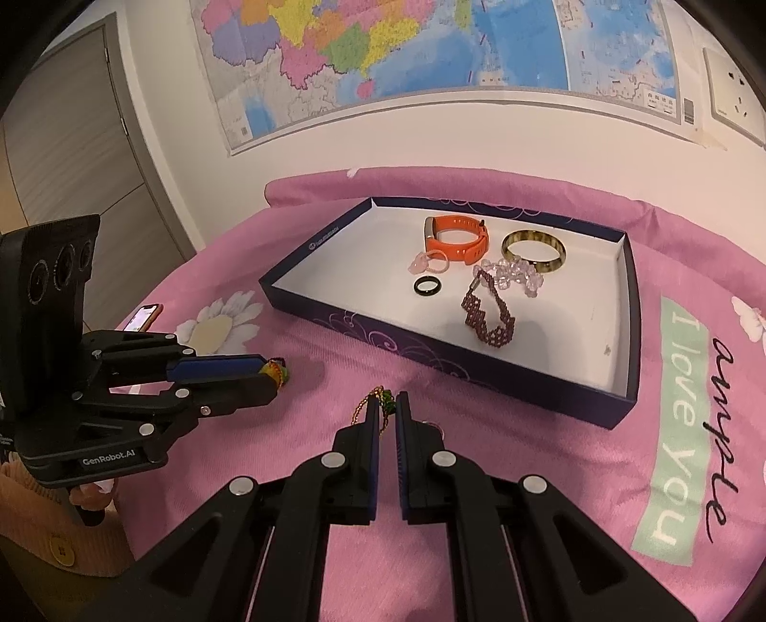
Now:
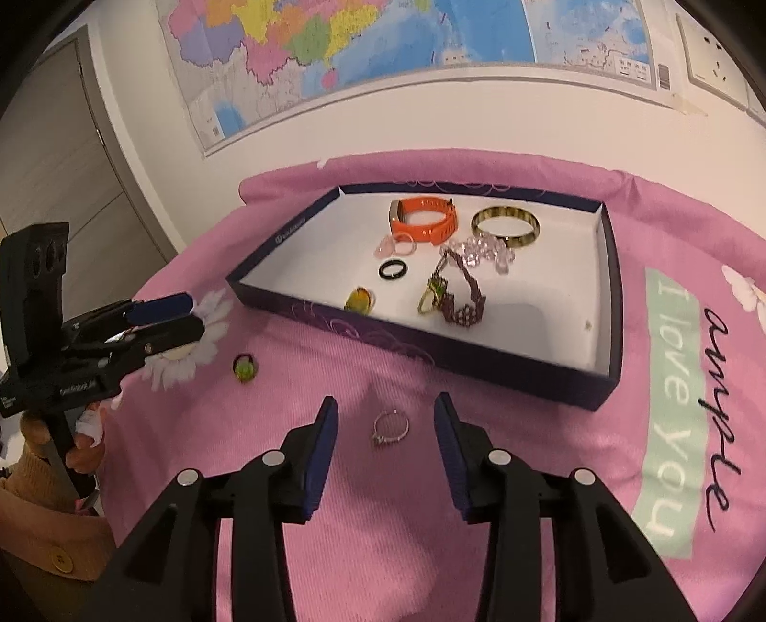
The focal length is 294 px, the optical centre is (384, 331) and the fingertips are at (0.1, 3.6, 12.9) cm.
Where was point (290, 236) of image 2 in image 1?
[323, 244]
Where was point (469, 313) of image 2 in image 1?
[501, 334]
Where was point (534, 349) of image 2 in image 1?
[559, 370]
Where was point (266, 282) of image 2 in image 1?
[302, 288]
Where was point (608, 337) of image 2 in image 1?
[626, 361]
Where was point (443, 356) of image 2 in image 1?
[477, 372]
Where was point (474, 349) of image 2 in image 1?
[505, 366]
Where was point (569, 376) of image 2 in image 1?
[590, 396]
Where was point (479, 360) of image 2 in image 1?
[510, 378]
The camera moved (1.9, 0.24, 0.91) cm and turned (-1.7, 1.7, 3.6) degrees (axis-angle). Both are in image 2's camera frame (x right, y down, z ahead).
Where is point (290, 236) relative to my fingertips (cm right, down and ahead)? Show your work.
Same point in image 1: (323, 244)
Lens distortion: too large to triangulate
Depth ≈ 29.0 cm
Right of the camera ≈ -10.0 cm
Down from the camera ≈ -10.1 cm
Offset = (right, down, depth) - fingertips = (-10.0, -10.1, 29.0) - (0.1, 3.6, 12.9) = (-10.1, -13.7, 16.1) cm
Between the fingers? no
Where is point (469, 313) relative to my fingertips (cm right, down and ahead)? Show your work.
Same point in image 1: (501, 334)
Lens distortion: too large to triangulate
Depth ≈ 17.2 cm
Right of the camera = (x - centre x) * depth / focal length = (469 - 384) * 17.2 / 294 = 5.0 cm
Down from the camera = (y - centre y) * depth / focal length = (313 - 331) * 17.2 / 294 = -1.1 cm
Offset = (right, down, depth) - fingertips = (5.0, -1.1, 17.2) - (0.1, 3.6, 12.9) = (4.9, -4.7, 4.3) cm
Between the fingers? no
